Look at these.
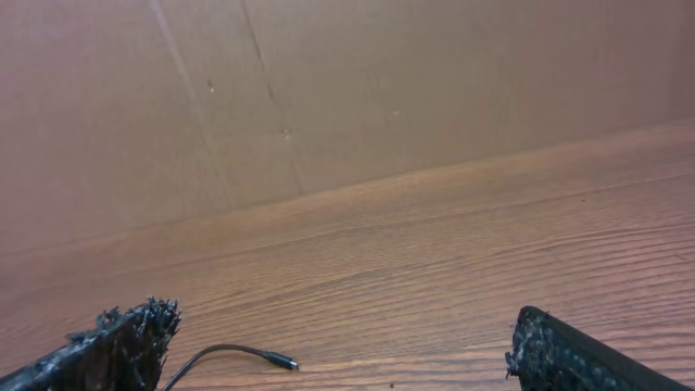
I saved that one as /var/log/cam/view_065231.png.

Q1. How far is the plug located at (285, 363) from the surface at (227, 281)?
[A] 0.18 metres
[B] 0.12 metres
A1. A

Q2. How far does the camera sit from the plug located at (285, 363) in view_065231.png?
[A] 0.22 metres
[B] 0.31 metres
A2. B

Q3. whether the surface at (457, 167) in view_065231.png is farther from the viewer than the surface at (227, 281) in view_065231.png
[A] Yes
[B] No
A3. A

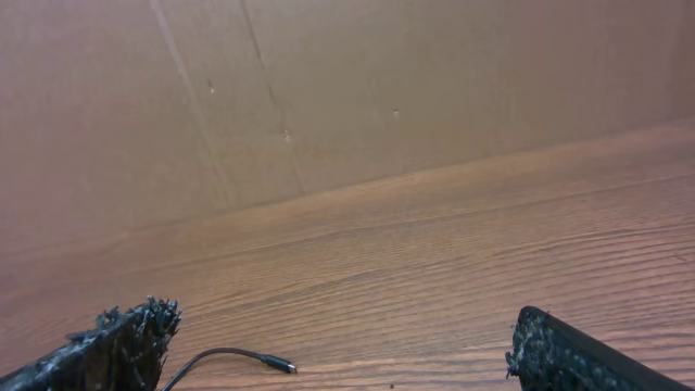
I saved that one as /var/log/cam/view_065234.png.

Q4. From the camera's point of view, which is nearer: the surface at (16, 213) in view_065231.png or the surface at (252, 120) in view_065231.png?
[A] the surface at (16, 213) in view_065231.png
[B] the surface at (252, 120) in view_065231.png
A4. B

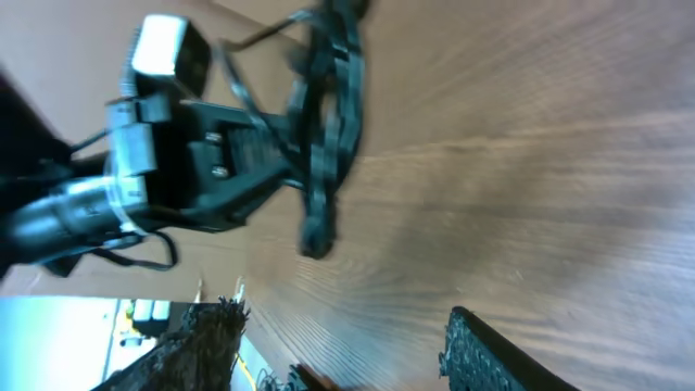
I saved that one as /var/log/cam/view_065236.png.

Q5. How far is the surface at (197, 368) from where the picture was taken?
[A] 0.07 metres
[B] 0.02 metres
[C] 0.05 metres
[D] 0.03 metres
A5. A

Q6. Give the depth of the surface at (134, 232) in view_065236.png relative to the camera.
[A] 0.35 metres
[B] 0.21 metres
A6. B

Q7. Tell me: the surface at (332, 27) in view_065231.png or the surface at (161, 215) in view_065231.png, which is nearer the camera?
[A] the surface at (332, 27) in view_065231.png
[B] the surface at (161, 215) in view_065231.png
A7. A

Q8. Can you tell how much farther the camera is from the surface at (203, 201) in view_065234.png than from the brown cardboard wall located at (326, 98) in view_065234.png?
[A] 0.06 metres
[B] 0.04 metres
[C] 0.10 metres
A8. C

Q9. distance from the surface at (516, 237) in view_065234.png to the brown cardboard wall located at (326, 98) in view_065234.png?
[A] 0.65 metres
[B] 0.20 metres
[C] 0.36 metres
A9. C

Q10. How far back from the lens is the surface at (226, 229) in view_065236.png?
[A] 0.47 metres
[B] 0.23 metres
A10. B

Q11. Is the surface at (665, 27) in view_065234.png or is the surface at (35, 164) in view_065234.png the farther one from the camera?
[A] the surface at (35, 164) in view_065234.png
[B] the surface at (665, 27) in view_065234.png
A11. A

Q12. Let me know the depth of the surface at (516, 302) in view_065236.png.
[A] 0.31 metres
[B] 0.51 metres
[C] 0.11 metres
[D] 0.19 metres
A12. A

